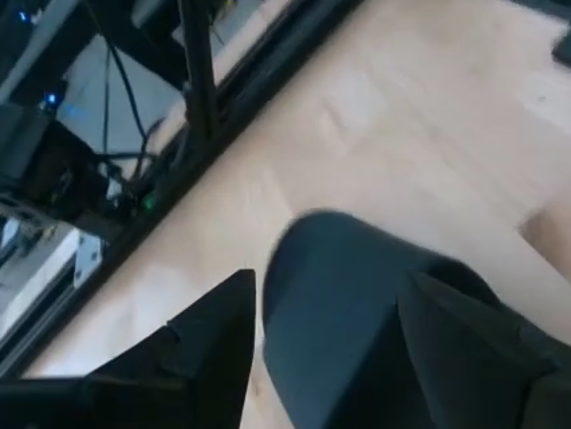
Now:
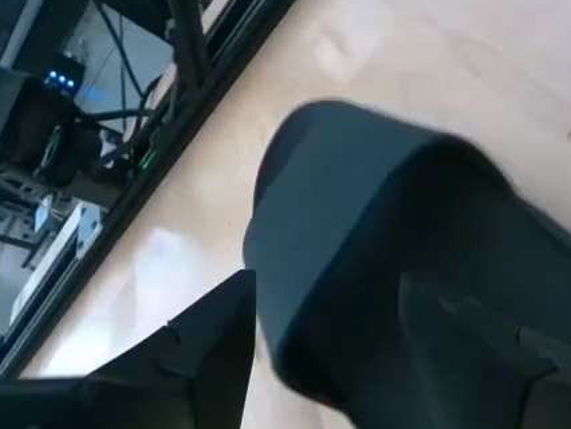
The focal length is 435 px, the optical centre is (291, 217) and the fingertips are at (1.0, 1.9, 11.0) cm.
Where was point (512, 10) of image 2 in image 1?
[478, 118]
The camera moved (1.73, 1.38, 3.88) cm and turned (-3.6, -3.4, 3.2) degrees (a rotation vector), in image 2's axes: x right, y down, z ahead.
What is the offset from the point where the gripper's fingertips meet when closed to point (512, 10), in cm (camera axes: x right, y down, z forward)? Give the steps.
Match in image 1: (478, 118)
Lens distortion: small
With the camera's turn undone = (478, 118) rotated by (3.6, 3.4, -3.2) degrees = (506, 74)
Shift in y = 74 − 10 = 64 px
Pixels from centre = 74 − 217 = -143 px
Depth = (focal length × move down − pixels from centre × move ahead) / shift = (435 × 1.38 − (-143) × 3.88) / 64 = (600.3 − (-554.84)) / 64 = 1155.14 / 64 = 18.0 cm
Right of the camera = (x − centre x) × depth / focal length = (512 − 291) × 18.0 / 435 = 9.1 cm
Down from the camera = (y − centre y) × depth / focal length = (10 − 217) × 18.0 / 435 = -8.6 cm
Offset = (right, down, depth) − fingertips = (9.1, -8.6, 18.0) − (1.0, 1.9, 11.0) = (8.1, -10.5, 7.0) cm
If I closed now, would that point be between the fingertips? no
